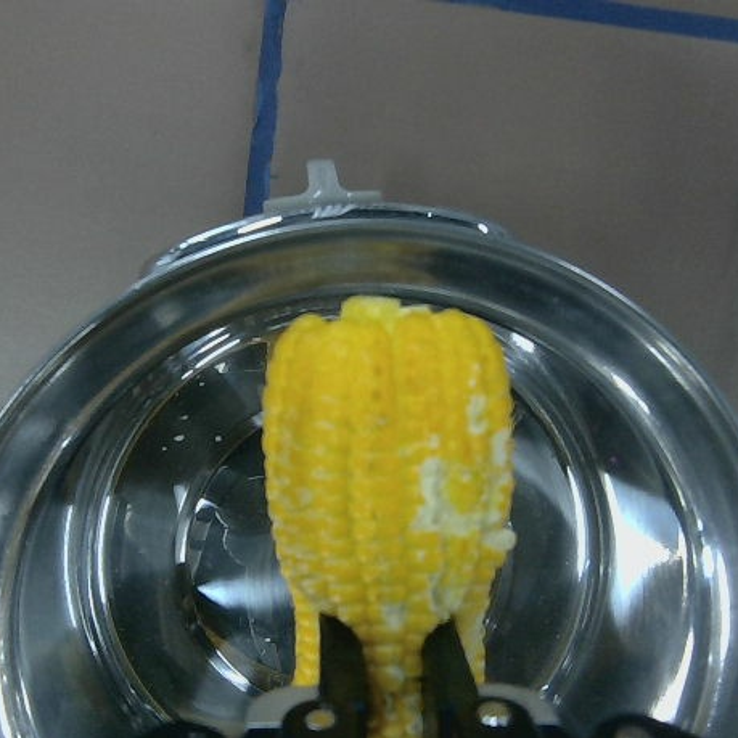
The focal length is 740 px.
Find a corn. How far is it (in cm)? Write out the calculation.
Location: (388, 397)
Edge pixels: (274, 536), (510, 531)
Size in pixels = sqrt((510 - 274)^2 + (536 - 531)^2) = 236 px
Physical size ≈ 4.9 cm
Distance = focal length * physical size / size in pixels = 740 * 4.9 / 236 = 15.4 cm
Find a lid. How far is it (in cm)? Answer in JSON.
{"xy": [108, 598], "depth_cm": 27.0}
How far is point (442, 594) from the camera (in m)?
0.15
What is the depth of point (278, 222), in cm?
19.5
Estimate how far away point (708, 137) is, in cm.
32.7
